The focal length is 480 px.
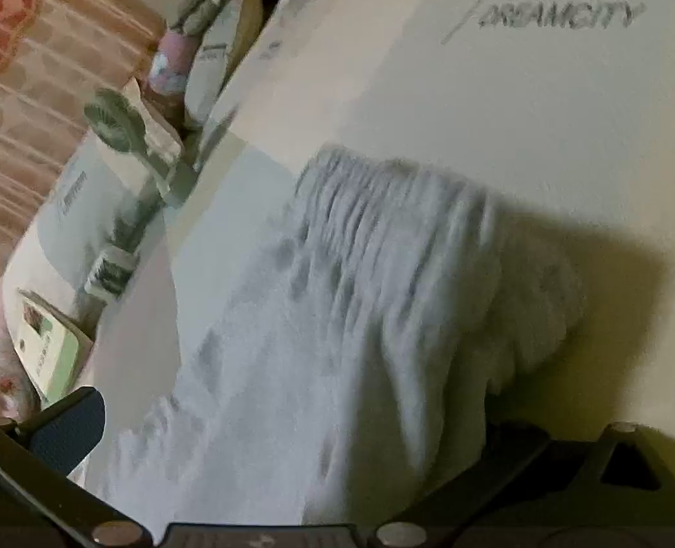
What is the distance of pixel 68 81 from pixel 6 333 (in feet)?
5.349

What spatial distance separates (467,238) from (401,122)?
17.6 cm

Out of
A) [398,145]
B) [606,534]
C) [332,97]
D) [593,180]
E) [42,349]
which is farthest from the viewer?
[42,349]

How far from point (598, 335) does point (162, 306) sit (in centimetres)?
45.9

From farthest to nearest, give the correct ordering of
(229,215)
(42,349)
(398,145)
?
(42,349), (229,215), (398,145)

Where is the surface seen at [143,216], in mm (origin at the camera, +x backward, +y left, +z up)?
(-782, 333, 102)

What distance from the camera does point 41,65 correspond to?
1.964 m

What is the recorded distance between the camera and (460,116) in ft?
0.698

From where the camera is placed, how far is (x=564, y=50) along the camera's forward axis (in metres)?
0.169

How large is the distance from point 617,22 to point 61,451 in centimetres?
23.4

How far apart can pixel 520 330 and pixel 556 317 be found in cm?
1.1

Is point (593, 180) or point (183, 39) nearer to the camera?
point (593, 180)

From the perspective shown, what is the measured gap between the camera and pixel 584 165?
0.142 meters

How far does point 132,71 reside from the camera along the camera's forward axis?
85.13 inches

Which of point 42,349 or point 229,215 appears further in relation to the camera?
point 42,349

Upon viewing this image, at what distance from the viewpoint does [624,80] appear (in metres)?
0.137

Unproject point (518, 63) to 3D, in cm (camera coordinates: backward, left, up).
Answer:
(-19.2, -8.5, 9.4)

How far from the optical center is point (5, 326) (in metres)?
1.058

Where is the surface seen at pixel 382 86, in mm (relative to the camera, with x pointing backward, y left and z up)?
(-300, -33, 123)

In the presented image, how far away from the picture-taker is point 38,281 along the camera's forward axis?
2.754 feet

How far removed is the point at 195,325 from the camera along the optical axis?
38.1 centimetres

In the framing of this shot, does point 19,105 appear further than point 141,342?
Yes

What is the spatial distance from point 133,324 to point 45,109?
2.147 metres
